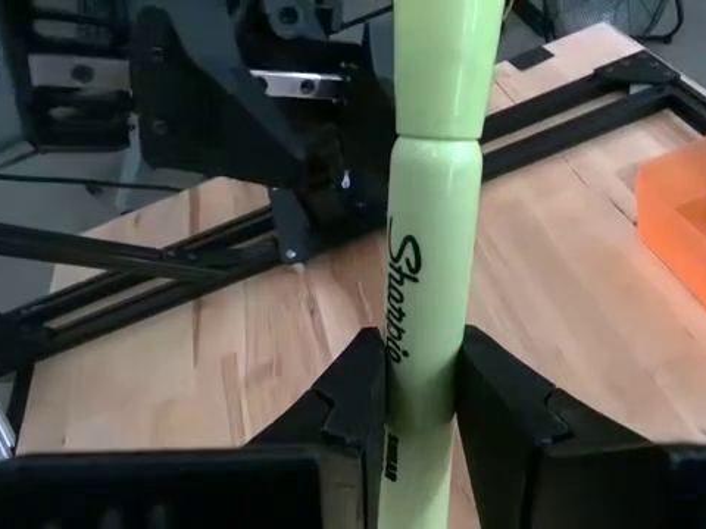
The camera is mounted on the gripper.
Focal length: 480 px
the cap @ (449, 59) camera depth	7.5 centimetres.
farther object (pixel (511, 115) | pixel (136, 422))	Pixel (511, 115).
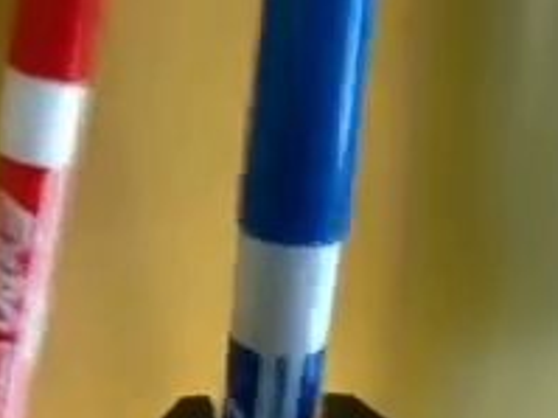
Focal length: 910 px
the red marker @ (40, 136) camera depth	12.4 centimetres.
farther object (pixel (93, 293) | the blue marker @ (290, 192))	Pixel (93, 293).
